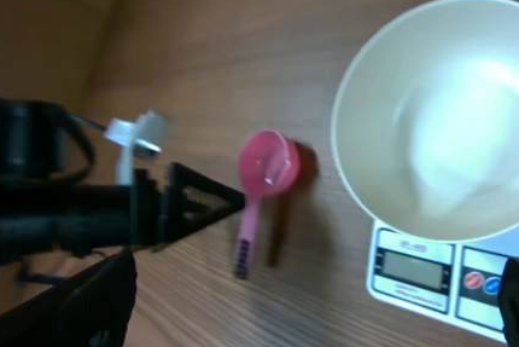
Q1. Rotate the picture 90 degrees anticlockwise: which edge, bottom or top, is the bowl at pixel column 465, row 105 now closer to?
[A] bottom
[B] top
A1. [B]

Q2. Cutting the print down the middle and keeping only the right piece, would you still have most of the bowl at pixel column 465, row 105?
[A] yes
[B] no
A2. [A]

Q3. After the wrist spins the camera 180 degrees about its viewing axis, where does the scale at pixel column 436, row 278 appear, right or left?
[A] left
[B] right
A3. [A]

